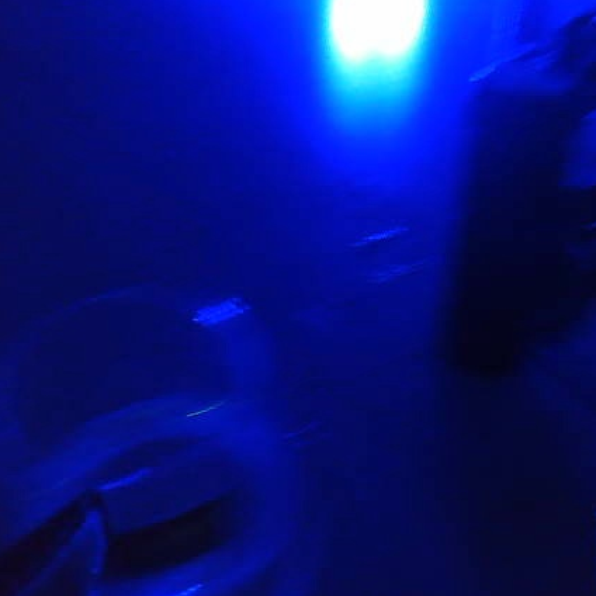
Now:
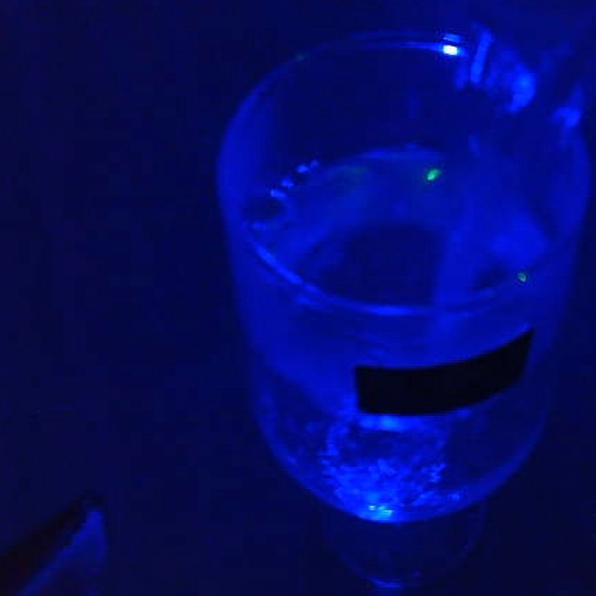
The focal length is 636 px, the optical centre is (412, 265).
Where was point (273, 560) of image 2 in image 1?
out of view
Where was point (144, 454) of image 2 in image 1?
out of view
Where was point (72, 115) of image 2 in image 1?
out of view
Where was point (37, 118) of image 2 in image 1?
out of view
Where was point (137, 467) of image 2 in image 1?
out of view
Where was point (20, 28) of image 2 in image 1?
out of view
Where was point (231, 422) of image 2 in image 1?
out of view
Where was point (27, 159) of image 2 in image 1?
out of view
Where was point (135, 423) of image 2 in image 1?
out of view
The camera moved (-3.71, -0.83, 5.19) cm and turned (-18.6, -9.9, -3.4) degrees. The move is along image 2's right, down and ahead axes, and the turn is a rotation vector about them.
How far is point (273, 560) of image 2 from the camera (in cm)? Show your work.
Same point in image 1: out of view, so can't triangulate
Depth by eye ≈ 27.3 cm
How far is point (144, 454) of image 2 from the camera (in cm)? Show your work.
Same point in image 1: out of view, so can't triangulate
Depth by eye ≈ 29.7 cm
